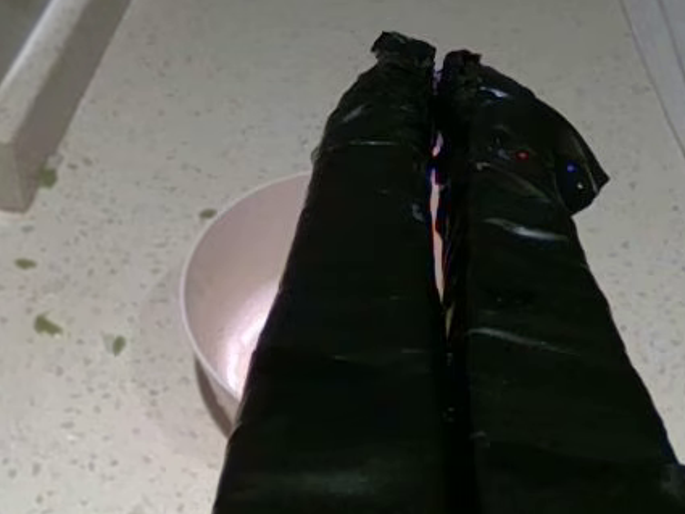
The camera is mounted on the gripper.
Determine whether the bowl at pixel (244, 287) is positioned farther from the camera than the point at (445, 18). No
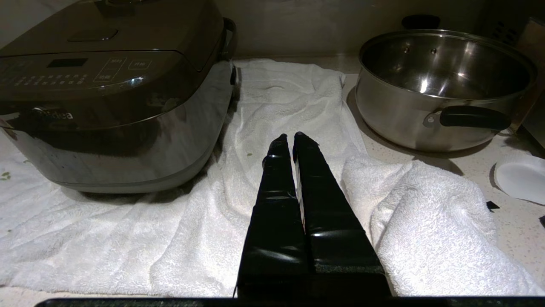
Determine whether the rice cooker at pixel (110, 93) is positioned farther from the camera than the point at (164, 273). No
